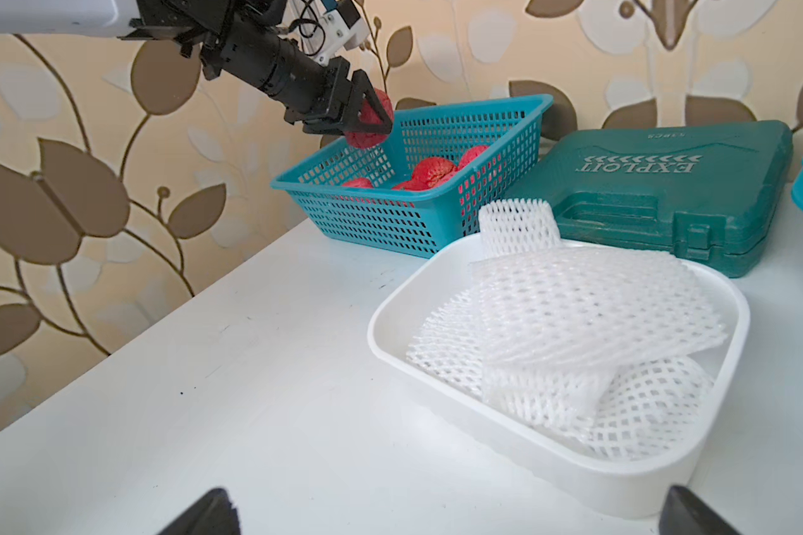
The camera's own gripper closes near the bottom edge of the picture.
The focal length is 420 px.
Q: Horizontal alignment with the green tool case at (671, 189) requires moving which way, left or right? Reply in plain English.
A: Looks like right.
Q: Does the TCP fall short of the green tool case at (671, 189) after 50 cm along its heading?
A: nope
